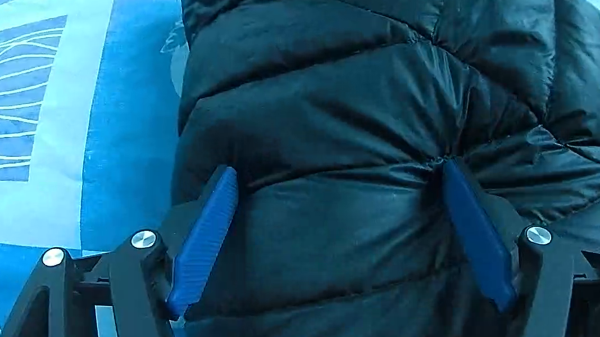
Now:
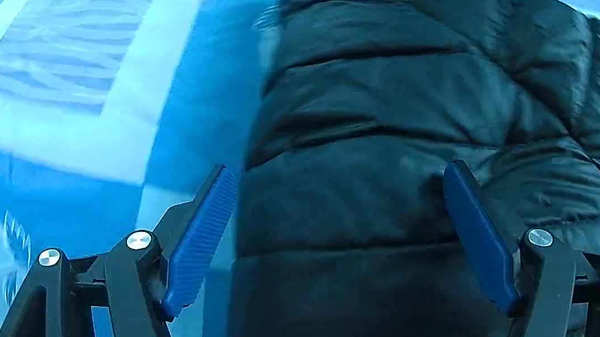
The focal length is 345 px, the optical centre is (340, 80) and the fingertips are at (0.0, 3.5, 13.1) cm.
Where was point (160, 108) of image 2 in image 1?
[81, 160]
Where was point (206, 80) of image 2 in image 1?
[123, 120]
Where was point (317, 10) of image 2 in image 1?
[223, 21]
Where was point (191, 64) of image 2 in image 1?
[105, 106]
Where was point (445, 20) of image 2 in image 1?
[371, 5]
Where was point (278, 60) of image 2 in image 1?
[189, 88]
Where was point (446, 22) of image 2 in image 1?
[374, 7]
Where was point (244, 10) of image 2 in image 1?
[152, 31]
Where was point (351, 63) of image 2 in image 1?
[264, 82]
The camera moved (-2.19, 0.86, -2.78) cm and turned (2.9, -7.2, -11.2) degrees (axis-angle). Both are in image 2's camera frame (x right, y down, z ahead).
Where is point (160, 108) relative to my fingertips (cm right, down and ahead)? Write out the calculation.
Same point in image 1: (81, 160)
Lens distortion: too large to triangulate
Depth ≈ 19.9 cm
Right of the camera ≈ -11.5 cm
Down from the camera ≈ 1.8 cm
Offset = (right, down, depth) − fingertips = (-11.5, 1.8, 19.9) − (0.0, 3.5, 13.1) = (-11.5, -1.7, 6.8) cm
Between the fingers? no
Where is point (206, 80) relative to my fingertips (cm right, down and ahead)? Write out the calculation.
Same point in image 1: (123, 120)
Lens distortion: too large to triangulate
Depth ≈ 21.7 cm
Right of the camera ≈ -8.9 cm
Down from the camera ≈ 0.0 cm
Offset = (right, down, depth) − fingertips = (-8.9, 0.0, 21.7) − (0.0, 3.5, 13.1) = (-8.9, -3.5, 8.6) cm
Between the fingers? no
